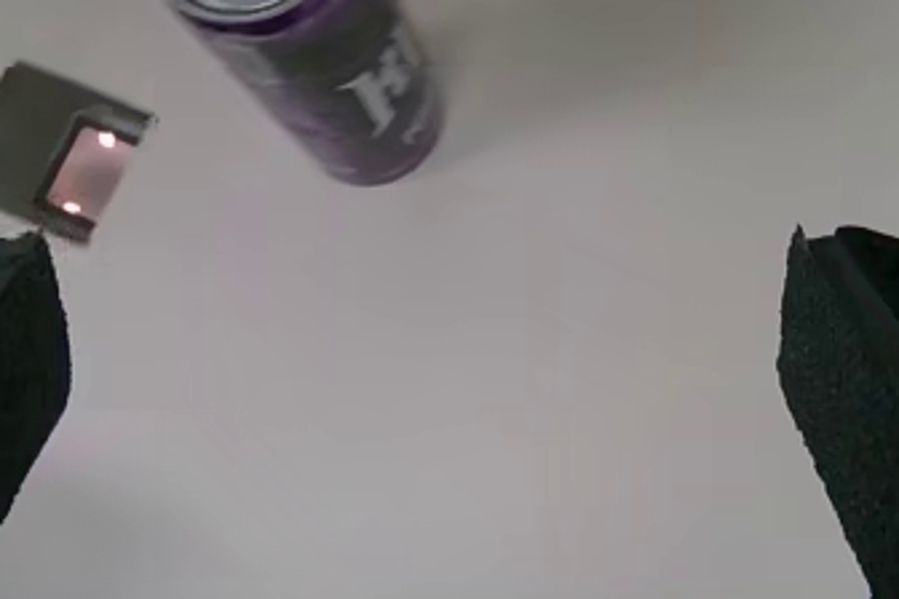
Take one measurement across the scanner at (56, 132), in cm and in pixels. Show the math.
True size: about 6.0 cm
Edges: (14, 217), (81, 83)
Size in pixels = sqrt((81 - 14)^2 + (217 - 83)^2) = 150 px
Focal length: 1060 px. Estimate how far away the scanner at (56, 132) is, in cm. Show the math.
Depth = focal length * true size / size in pixels = 1060 * 6.0 / 150 = 42.4 cm
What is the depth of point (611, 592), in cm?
35.9
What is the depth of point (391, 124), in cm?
35.0
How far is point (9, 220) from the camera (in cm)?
41.4
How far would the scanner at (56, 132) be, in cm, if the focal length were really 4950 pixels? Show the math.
Depth = focal length * true size / size in pixels = 4950 * 6.0 / 150 = 198.0 cm
